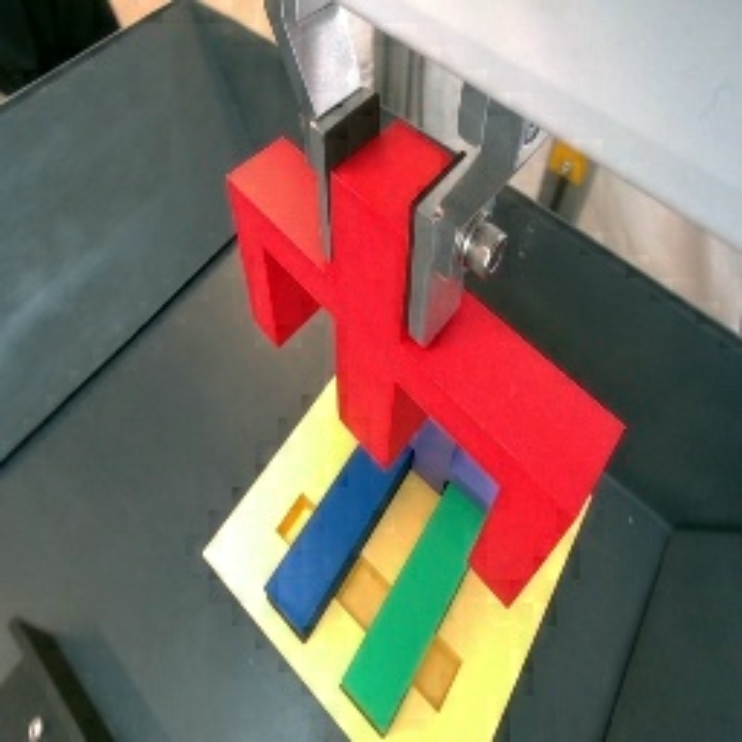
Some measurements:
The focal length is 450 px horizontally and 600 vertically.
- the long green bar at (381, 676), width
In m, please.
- 0.036 m
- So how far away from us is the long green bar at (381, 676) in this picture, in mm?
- 299 mm
